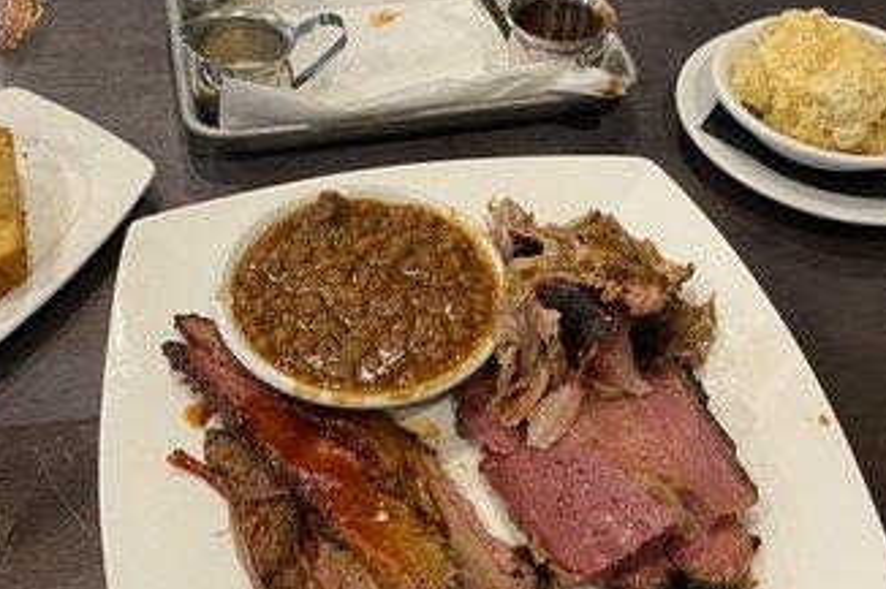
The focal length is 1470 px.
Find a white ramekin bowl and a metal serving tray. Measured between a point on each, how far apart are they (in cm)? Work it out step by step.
White ramekin bowl: at (332, 394), depth: about 58.2 cm
Metal serving tray: at (365, 9), depth: about 80.1 cm
Gap in the image plane: about 18.8 cm
Depth gap = 80.1 - 58.2 = 21.9 cm
Distance = sqrt(gap in the image plane^2 + depth gap^2) = sqrt(18.8^2 + 21.9^2) = 28.9 cm
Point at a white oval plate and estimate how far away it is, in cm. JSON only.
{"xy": [822, 199], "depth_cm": 68.1}
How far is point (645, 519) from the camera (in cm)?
54.6
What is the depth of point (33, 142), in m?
0.678
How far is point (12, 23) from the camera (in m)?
0.771
